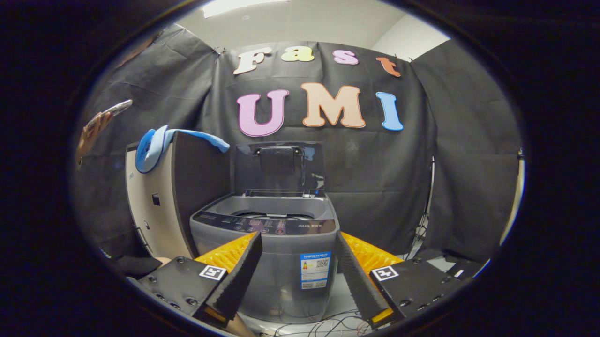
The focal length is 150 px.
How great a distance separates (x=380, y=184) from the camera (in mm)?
748

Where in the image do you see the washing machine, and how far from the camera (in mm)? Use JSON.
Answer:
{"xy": [267, 243], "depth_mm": 260}

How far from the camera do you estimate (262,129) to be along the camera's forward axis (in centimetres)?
73.8

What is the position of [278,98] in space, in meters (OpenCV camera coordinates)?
(-0.130, -0.453, 0.702)

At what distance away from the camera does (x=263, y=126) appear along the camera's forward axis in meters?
0.735

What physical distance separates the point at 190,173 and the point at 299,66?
2.876 feet

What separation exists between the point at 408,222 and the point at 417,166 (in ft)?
1.347

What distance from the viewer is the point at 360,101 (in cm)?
71.2

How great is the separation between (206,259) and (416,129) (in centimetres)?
107.1

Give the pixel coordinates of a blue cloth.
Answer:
(154, 145)

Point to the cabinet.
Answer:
(163, 206)

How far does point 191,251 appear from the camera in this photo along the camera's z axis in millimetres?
294

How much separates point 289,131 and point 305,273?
0.677 meters

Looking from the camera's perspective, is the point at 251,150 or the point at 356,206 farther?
the point at 356,206

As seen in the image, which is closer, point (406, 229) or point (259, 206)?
point (259, 206)

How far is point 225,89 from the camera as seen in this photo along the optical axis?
728mm

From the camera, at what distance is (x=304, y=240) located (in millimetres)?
266

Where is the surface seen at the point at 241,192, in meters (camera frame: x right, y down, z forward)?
(-0.242, 0.078, 0.563)

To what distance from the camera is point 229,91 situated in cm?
72.7

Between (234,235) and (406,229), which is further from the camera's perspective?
(406,229)
